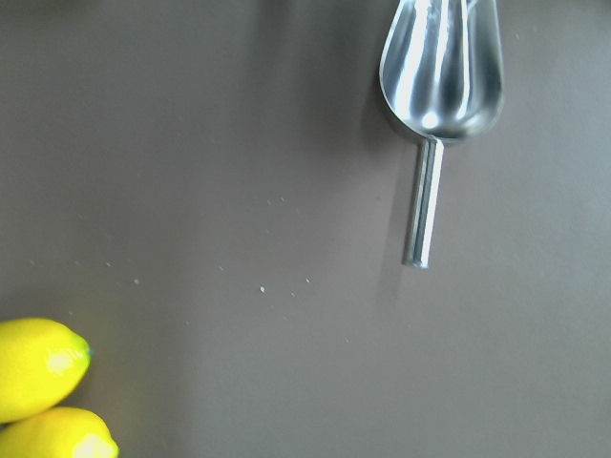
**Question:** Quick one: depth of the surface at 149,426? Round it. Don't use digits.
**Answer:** fourteen inches

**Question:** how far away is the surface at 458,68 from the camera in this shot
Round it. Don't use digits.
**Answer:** fourteen inches

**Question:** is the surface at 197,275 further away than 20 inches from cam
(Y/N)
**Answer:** N

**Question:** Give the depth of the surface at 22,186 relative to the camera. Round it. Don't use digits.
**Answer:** thirteen inches

